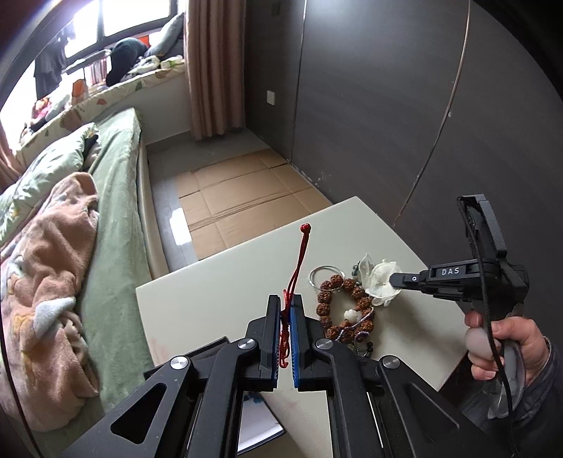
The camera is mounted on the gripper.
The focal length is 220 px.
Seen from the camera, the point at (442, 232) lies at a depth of 565 mm.
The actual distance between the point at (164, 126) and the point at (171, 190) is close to 626 mm.
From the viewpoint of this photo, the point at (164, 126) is 1234 mm away.
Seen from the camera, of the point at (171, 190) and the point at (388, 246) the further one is the point at (171, 190).
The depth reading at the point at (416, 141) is 524 mm.
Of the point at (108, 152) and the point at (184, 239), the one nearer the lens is the point at (108, 152).
